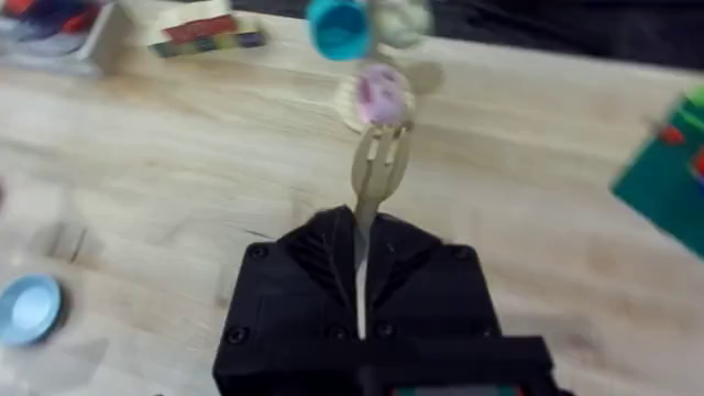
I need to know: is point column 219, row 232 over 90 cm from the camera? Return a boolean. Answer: False
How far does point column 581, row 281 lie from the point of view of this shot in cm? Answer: 42.6
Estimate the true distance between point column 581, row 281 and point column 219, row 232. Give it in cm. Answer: 40.7
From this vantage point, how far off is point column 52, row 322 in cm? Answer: 44.7
